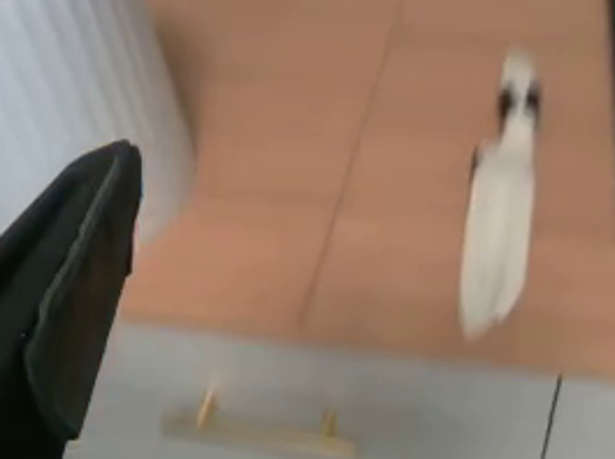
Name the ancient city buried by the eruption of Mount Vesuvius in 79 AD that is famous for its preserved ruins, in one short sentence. The city was Pompeii.
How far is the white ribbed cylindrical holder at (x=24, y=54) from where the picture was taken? 38 centimeters
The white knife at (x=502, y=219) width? 4 centimeters
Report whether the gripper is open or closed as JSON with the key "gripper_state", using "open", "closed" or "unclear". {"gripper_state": "unclear"}
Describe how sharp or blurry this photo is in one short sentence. The photo is noticeably blurry, especially around the pale object on the wooden surface.
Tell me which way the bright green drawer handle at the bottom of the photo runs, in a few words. It's tan or gold, not green; roughly horizontal.
